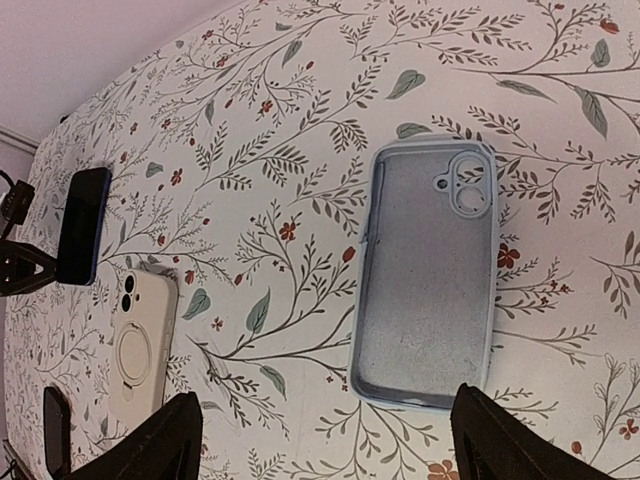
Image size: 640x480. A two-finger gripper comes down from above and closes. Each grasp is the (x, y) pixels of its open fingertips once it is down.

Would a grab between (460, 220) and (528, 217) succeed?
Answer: Yes

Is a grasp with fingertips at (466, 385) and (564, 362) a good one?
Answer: No

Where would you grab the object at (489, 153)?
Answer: [[470, 251], [519, 252]]

